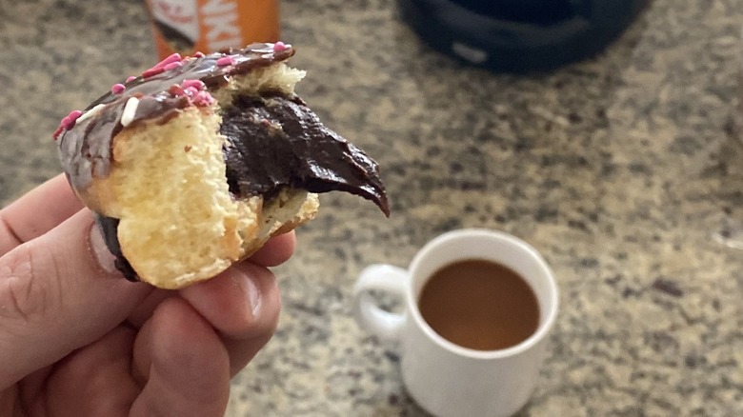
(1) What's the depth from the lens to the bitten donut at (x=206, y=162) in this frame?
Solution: roughly 0.254 m
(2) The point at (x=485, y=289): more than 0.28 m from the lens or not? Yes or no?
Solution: yes
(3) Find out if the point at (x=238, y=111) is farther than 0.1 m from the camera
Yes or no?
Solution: yes
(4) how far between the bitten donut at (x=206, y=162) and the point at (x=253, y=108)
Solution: roughly 0.024 m
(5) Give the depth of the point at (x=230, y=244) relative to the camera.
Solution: roughly 0.254 m
